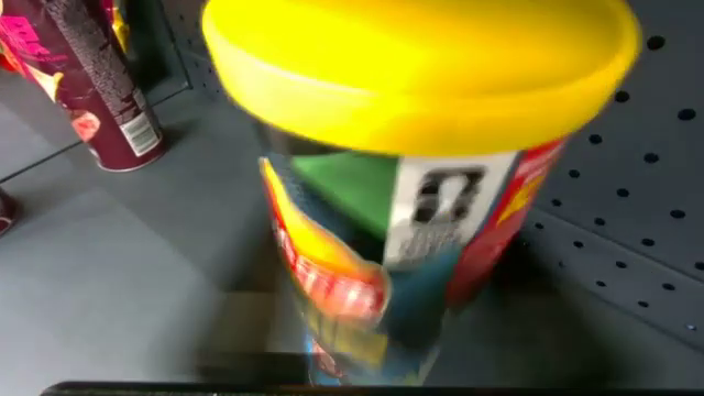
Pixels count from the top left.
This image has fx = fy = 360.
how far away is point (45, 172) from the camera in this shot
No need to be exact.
About 33 centimeters.

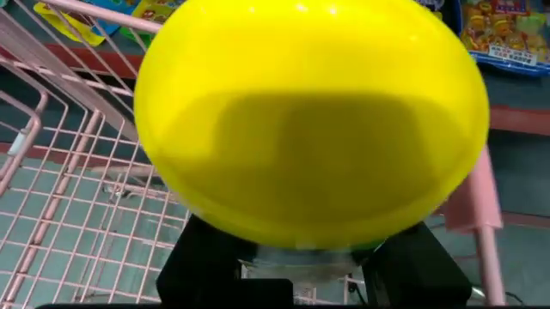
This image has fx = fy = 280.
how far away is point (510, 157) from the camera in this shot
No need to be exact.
About 88 centimeters.

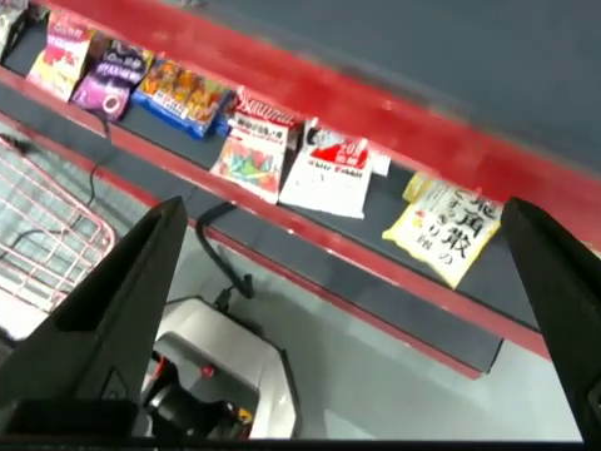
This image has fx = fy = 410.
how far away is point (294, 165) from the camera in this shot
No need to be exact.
About 66 centimeters.

